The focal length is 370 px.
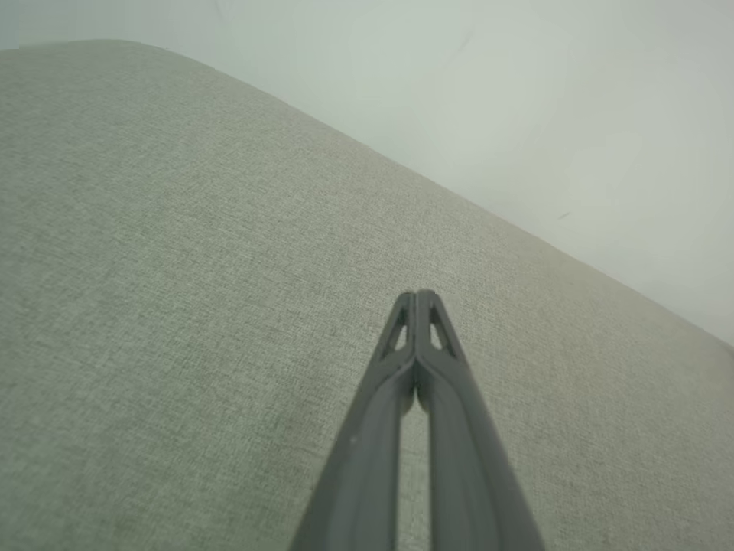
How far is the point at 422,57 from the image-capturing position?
1.666ft

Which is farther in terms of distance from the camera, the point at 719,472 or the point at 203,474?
the point at 719,472

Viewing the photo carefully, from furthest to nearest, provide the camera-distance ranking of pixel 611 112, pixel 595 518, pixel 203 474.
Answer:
1. pixel 611 112
2. pixel 595 518
3. pixel 203 474

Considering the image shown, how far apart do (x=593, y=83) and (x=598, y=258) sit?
0.284m

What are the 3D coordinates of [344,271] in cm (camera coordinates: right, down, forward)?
(-1.3, -0.2, 23.5)

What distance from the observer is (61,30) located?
0.581m

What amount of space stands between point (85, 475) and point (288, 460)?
6.8 cm

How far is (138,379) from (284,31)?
529 mm

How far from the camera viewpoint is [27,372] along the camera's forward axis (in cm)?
14.5

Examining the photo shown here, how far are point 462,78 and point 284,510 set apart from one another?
0.544 metres

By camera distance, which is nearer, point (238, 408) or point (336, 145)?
point (238, 408)

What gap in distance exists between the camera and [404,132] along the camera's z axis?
565 millimetres

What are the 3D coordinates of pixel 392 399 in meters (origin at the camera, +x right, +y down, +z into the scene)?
(0.005, 0.024, 0.071)

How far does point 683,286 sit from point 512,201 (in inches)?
14.20

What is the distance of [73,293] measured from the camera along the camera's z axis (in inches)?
6.76

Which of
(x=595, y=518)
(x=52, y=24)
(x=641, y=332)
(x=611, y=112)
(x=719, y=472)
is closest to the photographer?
(x=595, y=518)

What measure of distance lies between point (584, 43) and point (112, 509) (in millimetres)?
622

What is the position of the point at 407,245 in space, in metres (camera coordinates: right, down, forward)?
(0.032, -0.023, 0.282)

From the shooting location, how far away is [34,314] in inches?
6.30

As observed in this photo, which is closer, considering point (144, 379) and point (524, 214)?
point (144, 379)

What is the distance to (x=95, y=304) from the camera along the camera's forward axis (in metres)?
0.171

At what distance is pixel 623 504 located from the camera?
0.187 meters

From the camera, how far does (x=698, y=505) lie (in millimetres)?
203
